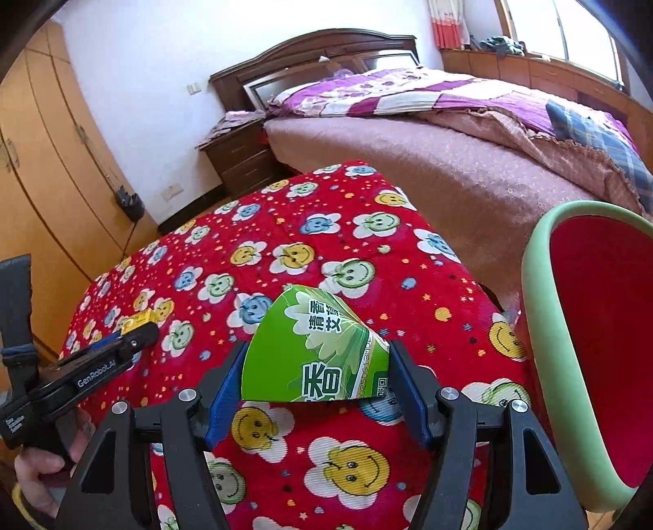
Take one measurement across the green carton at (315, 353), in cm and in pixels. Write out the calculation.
Physical span ≈ 4.8 cm
Edges: (314, 401), (317, 288)
Span in the image = sqrt((317 - 314)^2 + (401 - 288)^2) = 113 px
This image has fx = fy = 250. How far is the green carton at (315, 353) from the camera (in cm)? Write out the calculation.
Depth = focal length * physical span / span in the image = 250 * 4.8 / 113 = 10.6 cm
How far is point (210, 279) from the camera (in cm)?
22.2
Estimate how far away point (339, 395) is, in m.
0.099
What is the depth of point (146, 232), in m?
1.444
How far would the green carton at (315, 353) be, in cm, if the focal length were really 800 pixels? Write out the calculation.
Depth = focal length * physical span / span in the image = 800 * 4.8 / 113 = 34.0 cm
